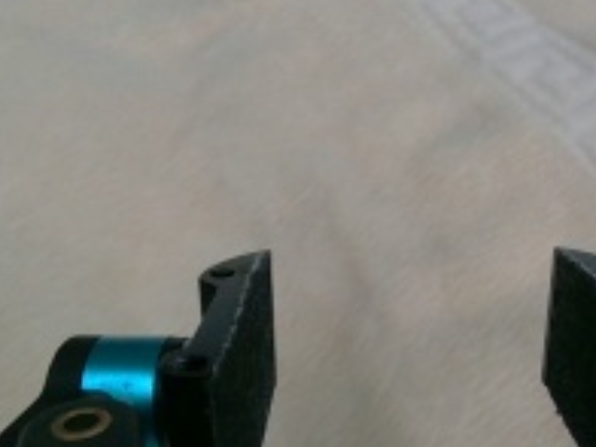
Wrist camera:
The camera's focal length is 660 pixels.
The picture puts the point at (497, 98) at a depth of 0.250 m.
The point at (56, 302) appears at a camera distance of 0.207 m.
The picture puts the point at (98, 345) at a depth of 0.083 m.
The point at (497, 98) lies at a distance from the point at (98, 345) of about 0.204 m.
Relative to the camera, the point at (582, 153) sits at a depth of 0.233 m.
